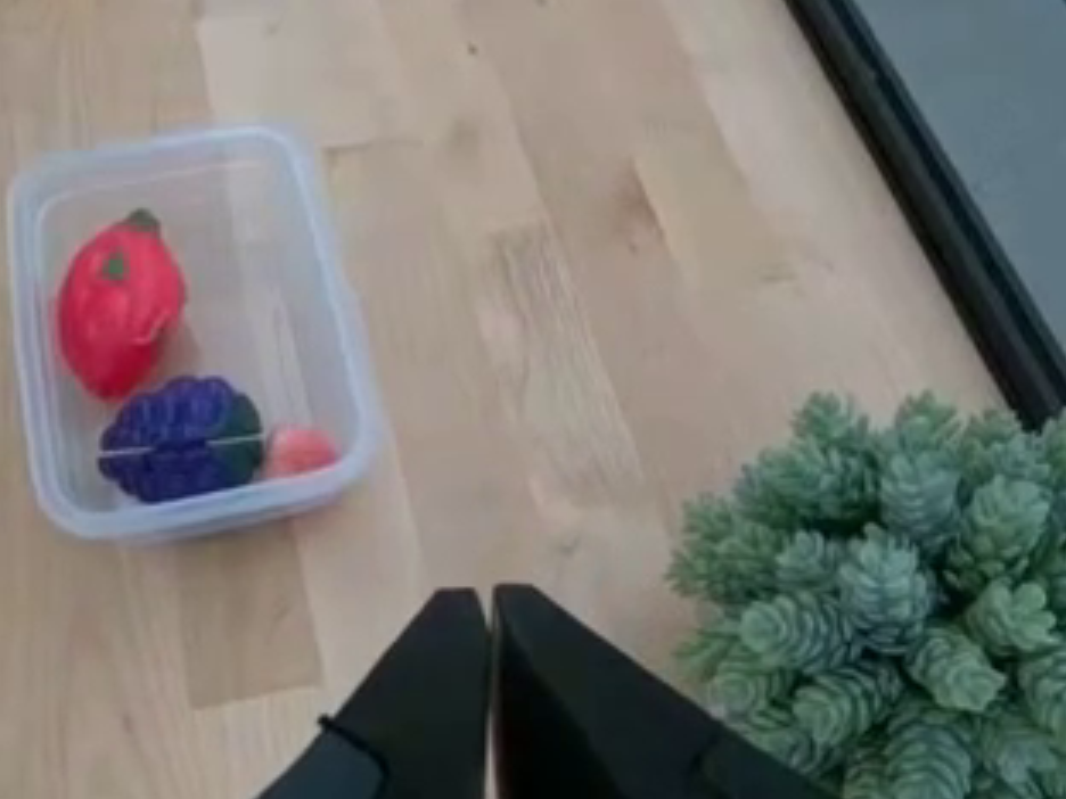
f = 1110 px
The real-world length of the red fruit near (121, 295) comes to approximately 7.1 centimetres.
The red fruit near (121, 295) is roughly 4.6 centimetres across.
The camera is separated from the red fruit near (121, 295) by 42.2 centimetres.
